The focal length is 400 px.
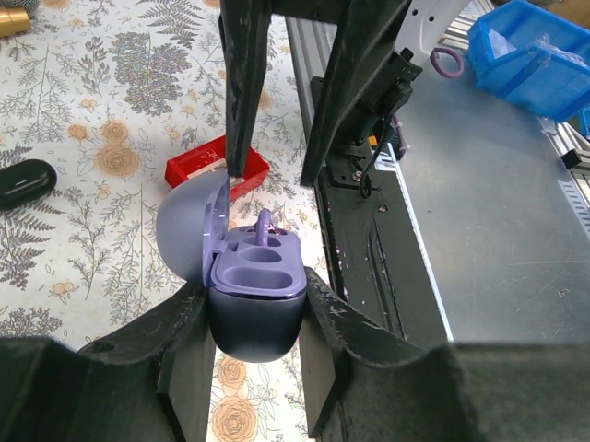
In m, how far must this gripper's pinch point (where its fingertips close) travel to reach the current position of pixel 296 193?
0.347

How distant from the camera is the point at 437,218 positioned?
1.828 feet

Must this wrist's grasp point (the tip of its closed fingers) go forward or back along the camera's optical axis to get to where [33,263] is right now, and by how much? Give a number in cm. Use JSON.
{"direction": "forward", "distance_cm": 18.6}

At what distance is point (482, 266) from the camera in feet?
1.780

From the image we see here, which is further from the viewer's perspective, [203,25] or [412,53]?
[203,25]

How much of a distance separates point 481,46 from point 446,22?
17.06 inches

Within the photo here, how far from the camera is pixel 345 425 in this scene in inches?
2.59

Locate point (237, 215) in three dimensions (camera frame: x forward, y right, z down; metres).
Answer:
(0.442, -0.065, -0.006)

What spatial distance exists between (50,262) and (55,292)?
29mm

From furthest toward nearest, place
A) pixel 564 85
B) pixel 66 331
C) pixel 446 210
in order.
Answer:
pixel 564 85 > pixel 446 210 > pixel 66 331

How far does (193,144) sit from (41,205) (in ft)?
0.592

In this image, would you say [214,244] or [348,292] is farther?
[348,292]

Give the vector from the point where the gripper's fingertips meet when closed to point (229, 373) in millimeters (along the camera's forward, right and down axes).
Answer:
(205, -46, 118)

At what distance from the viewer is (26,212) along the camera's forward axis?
0.354 meters

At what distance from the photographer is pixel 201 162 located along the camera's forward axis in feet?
1.463

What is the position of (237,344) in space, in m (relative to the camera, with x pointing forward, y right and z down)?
(0.104, -0.015, 0.033)

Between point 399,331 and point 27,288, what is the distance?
0.371m

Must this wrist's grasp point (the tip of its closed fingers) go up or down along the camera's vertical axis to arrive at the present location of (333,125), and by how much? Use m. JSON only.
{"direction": "up", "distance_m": 0.050}

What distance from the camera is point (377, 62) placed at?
0.162 meters

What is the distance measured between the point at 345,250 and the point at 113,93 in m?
0.336

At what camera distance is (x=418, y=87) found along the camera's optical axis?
71.3 cm

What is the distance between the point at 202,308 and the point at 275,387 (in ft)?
0.956

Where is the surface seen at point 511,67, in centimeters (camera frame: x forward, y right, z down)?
(73.8, 38.4, -27.4)

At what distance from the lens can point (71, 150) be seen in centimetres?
40.5

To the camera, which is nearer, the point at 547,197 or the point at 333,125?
the point at 333,125

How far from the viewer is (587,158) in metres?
0.753

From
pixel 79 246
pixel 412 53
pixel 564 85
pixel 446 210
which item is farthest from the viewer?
pixel 564 85
